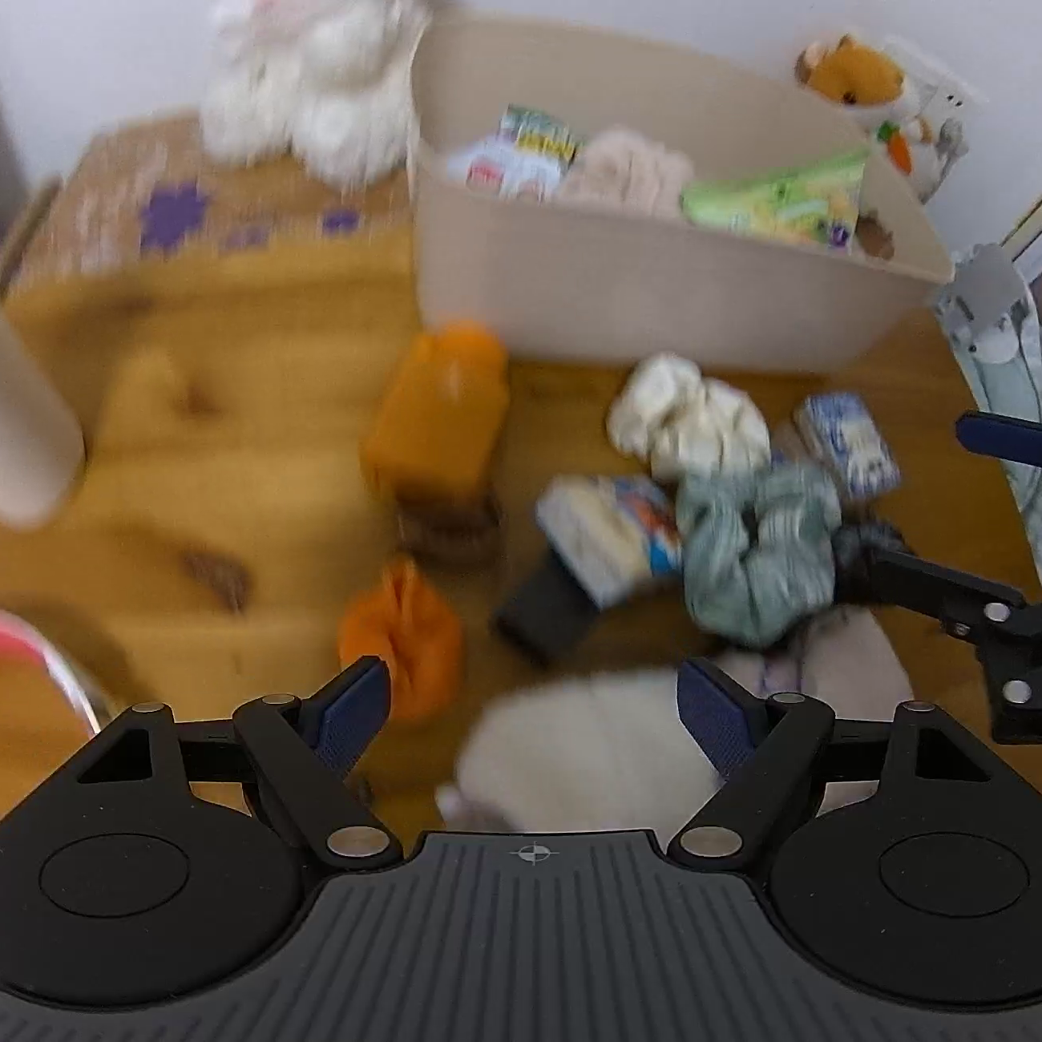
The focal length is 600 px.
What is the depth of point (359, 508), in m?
0.266
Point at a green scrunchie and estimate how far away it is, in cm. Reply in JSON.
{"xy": [748, 587], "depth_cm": 22.6}
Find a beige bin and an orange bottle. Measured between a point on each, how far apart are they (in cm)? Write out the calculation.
Beige bin: pixel (561, 280), depth ≈ 24.4 cm
Orange bottle: pixel (427, 446), depth ≈ 24.3 cm
Offset across the image ≈ 9.2 cm
Depth offset = 24.4 − 24.3 = 0.1 cm
Total distance = √(offset across the image² + depth offset²) = √(9.2² + 0.1²) = 9.2 cm
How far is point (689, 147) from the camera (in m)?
0.373
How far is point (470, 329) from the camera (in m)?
0.272
